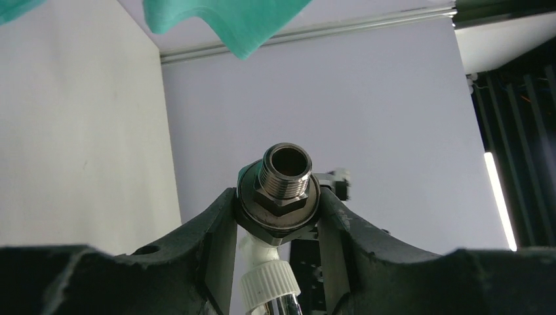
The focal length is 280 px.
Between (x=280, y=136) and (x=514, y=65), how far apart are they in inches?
84.08

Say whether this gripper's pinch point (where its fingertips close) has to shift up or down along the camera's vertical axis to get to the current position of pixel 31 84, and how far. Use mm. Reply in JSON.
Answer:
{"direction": "up", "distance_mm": 113}

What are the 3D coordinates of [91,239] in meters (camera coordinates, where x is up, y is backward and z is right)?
(-0.119, -0.412, -0.281)

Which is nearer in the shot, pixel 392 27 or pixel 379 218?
pixel 379 218

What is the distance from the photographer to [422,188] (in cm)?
83.4

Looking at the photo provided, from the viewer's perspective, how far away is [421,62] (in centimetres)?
89.0

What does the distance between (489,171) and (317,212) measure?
93.4 centimetres

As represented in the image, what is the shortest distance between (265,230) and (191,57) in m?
0.878

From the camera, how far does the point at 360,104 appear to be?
2.855ft

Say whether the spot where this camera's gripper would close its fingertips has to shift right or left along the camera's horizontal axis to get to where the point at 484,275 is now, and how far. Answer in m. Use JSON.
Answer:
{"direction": "right", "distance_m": 0.025}

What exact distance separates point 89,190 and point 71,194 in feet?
0.125

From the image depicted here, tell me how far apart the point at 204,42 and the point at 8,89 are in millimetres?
603

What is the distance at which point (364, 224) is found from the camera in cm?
9.5

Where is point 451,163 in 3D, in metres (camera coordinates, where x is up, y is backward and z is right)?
(-0.016, -0.844, 0.507)

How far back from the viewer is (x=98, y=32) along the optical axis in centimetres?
52.9

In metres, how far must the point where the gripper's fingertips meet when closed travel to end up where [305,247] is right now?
0.188

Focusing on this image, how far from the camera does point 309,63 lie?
889 mm

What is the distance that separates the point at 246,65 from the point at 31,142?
2.104ft

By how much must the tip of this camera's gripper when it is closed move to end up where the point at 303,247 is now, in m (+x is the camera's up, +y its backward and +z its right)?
(-0.081, -0.168, 0.026)

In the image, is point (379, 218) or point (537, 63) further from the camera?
point (537, 63)

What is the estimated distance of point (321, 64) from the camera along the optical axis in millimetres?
888

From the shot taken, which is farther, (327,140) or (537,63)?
(537,63)

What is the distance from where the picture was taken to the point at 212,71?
2.905 feet

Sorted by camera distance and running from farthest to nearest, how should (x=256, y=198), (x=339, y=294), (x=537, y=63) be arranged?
(x=537, y=63), (x=256, y=198), (x=339, y=294)

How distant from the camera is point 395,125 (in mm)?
861

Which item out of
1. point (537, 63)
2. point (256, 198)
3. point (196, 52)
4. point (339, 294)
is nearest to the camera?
point (339, 294)

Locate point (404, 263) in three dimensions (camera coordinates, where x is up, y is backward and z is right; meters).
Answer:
(-0.016, -0.044, 0.019)
